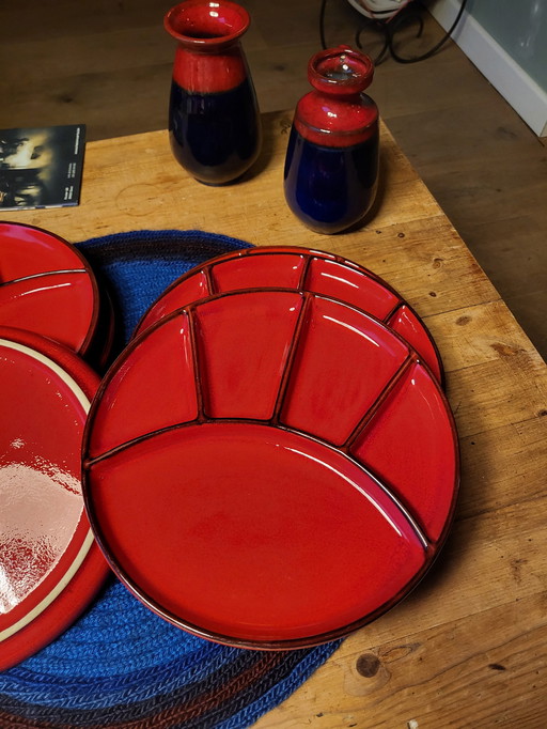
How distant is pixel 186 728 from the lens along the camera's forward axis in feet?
1.65

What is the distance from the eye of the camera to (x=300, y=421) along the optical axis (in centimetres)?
56

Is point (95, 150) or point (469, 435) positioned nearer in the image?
point (469, 435)

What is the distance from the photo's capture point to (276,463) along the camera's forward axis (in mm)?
542

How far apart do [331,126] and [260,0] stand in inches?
69.8

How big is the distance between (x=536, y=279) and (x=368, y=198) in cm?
80

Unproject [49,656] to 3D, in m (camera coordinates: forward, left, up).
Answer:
(0.53, 0.20, -0.26)

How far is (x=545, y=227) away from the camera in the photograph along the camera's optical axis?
1484 millimetres

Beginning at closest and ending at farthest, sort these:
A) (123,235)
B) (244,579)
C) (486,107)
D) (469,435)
(244,579), (469,435), (123,235), (486,107)

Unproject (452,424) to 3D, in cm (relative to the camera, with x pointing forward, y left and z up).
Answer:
(52, -15, -5)

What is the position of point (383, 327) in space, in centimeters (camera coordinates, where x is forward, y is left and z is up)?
(56, -10, 3)

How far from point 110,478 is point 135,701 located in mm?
190

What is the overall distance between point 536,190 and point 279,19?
110cm

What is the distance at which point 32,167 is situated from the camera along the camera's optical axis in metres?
0.88

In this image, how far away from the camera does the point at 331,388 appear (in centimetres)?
56

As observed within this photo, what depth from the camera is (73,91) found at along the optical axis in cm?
181

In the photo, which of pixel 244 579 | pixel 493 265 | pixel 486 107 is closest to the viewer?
pixel 244 579

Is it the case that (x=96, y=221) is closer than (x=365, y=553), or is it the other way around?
(x=365, y=553)

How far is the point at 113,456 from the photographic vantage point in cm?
53

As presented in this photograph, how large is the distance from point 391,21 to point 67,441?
6.23 feet

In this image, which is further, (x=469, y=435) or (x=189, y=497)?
(x=469, y=435)

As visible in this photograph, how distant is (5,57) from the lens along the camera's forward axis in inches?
75.2

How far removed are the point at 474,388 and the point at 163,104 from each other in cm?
146
